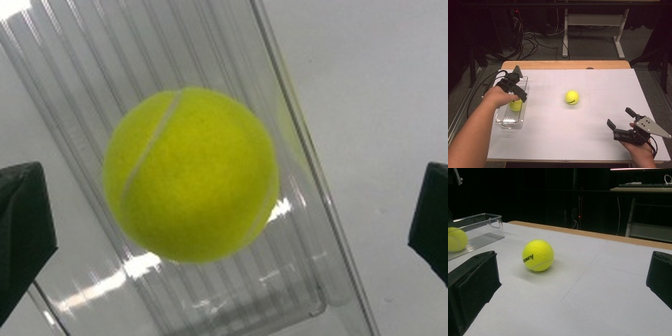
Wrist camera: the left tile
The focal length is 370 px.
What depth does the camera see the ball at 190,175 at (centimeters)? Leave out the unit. 11.4
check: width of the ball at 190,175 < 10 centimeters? yes
